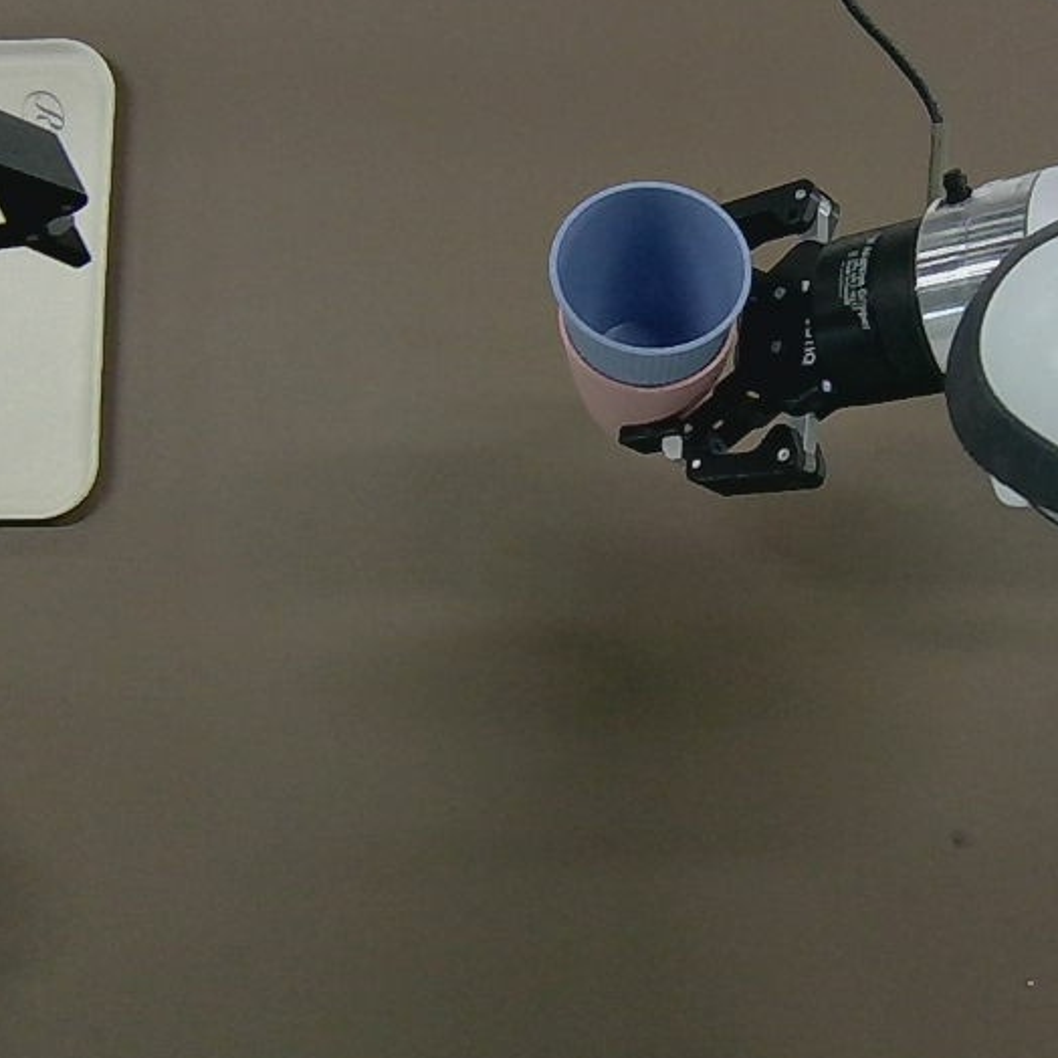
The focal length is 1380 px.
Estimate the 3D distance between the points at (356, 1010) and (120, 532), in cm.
32.2
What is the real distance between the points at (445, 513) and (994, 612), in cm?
34.4
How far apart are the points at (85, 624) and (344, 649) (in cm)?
15.8
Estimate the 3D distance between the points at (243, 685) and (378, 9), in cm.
43.7
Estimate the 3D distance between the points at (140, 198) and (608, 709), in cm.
44.0
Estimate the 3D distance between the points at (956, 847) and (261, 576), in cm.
45.6
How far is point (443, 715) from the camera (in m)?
0.84
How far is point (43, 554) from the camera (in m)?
0.85
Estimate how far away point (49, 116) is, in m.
0.88
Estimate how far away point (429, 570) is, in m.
0.85
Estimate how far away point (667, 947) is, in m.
0.83
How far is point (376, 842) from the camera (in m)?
0.84
